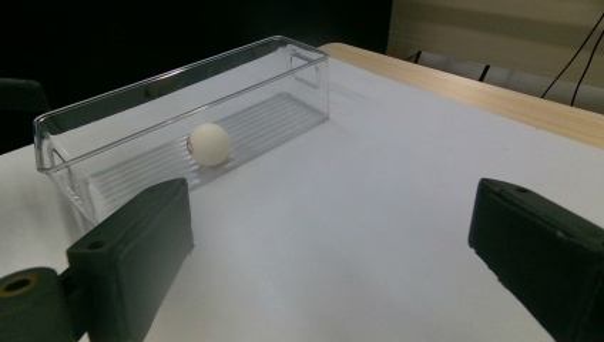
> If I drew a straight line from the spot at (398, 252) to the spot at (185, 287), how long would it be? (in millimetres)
147
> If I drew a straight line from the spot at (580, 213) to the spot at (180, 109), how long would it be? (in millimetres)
366
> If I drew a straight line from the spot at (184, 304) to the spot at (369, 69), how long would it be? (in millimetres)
424
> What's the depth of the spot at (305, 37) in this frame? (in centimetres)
104.4
